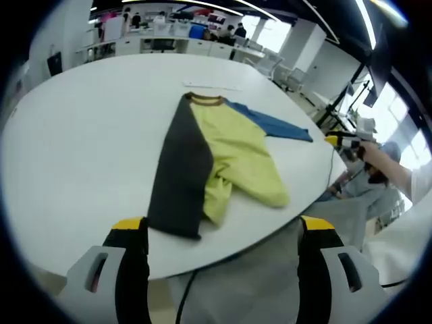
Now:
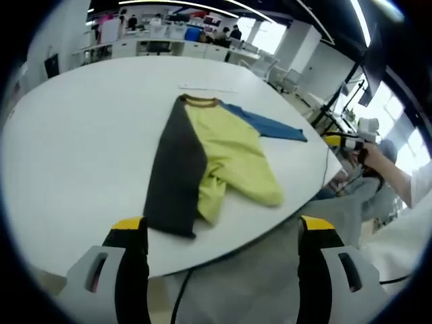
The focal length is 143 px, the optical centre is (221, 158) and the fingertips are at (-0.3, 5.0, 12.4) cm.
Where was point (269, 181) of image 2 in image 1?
[275, 181]
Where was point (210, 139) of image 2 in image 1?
[216, 138]
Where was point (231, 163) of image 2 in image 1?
[237, 162]
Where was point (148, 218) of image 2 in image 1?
[151, 218]
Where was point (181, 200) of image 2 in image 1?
[187, 200]
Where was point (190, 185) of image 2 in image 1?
[196, 184]
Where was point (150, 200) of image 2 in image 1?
[155, 201]
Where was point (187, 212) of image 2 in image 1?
[192, 214]
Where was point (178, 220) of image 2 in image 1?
[183, 221]
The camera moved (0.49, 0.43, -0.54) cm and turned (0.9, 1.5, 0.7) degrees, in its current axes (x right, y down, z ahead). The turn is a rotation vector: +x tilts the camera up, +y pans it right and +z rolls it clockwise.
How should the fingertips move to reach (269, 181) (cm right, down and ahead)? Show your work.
Same point in image 1: (275, 181)
Lens distortion: small
Corrected for the turn = (275, 181) rotated by (-0.9, -1.5, -0.7) degrees = (271, 182)
Disparity in x = 271 − 269 = 2 px, too small to triangulate
Depth ≈ 33.0 cm
Right of the camera ≈ 11.5 cm
Down from the camera ≈ 5.6 cm
From the fingertips = (right, down, depth) − fingertips = (11.5, 5.6, 33.0) − (-0.3, 5.0, 12.4) = (11.8, 0.6, 20.6) cm
Would the fingertips close on that exact spot? no
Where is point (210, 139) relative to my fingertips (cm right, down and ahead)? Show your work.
Same point in image 1: (216, 138)
Lens distortion: small
Corrected for the turn = (216, 138) rotated by (-0.9, -1.5, -0.7) degrees = (212, 140)
Disparity in x = 212 − 210 = 2 px, too small to triangulate
Depth ≈ 36.8 cm
Right of the camera ≈ -3.0 cm
Down from the camera ≈ -4.9 cm
From the fingertips = (right, down, depth) − fingertips = (-3.0, -4.9, 36.8) − (-0.3, 5.0, 12.4) = (-2.7, -9.9, 24.4) cm
Would the fingertips close on that exact spot? no
